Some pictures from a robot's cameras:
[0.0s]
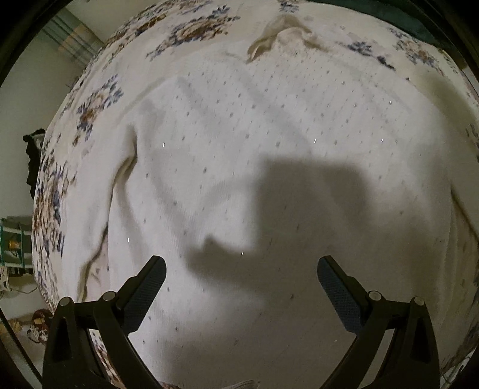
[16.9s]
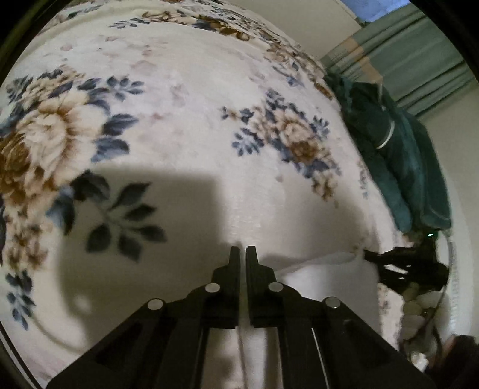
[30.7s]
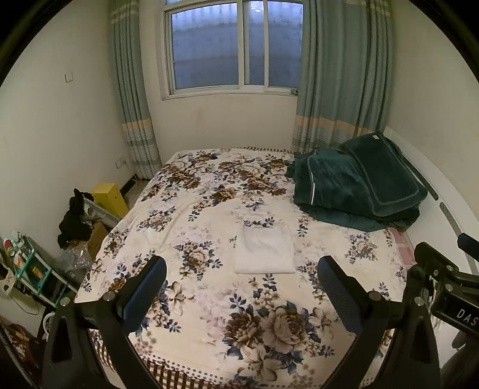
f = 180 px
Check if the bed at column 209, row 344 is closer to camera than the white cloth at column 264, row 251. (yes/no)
yes
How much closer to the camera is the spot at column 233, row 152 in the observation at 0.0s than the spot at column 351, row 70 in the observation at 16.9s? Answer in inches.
21.8
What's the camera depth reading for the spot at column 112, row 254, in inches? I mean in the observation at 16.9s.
3.3
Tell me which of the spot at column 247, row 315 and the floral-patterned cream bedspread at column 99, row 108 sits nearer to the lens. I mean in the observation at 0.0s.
spot at column 247, row 315
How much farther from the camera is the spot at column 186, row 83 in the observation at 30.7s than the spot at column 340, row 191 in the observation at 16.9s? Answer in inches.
48.8
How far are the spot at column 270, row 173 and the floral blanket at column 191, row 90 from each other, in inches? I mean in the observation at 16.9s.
4.7
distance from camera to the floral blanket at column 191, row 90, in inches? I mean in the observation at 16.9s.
6.2
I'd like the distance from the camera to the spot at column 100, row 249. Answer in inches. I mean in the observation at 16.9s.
3.2
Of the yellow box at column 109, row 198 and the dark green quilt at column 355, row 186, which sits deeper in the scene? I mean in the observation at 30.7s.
yellow box
